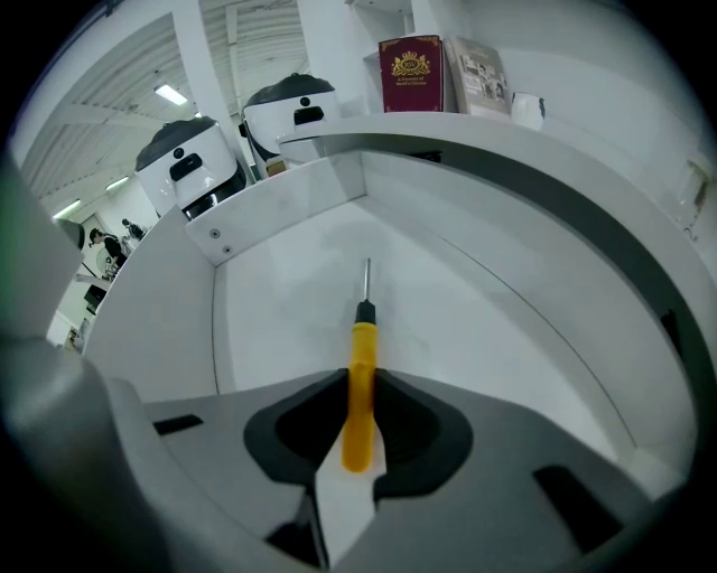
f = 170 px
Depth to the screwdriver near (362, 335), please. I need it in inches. roughly 4.6 inches
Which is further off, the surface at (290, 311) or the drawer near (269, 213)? the drawer near (269, 213)
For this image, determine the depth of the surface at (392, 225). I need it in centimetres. roughly 22.1 centimetres
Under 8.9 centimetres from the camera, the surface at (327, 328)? no
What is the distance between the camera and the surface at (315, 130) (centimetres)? roughly 18.2 centimetres
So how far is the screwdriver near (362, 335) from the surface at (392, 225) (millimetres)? roughly 162 millimetres
